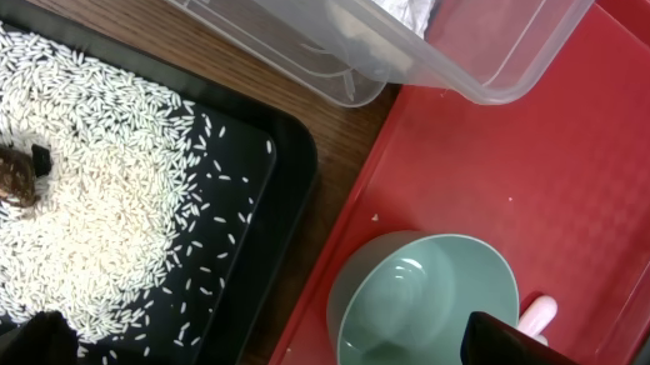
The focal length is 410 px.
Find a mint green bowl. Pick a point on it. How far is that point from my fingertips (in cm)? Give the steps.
Where the fingertips would meet: at (265, 333), depth: about 9.5 cm
Mint green bowl: at (425, 320), depth: about 28.4 cm
Forward = object depth - fingertip depth = 28.4 - 9.5 = 18.9 cm
Right of the fingertips: about 11.1 cm
Down from the fingertips: about 5.8 cm
Total distance = sqrt(forward^2 + right^2 + down^2) = sqrt(18.9^2 + 11.1^2 + 5.8^2) = 22.7 cm
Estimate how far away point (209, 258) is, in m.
0.24
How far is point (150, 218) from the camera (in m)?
0.23
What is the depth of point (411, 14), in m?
0.21
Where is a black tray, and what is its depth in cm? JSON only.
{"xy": [288, 151], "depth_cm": 23.2}
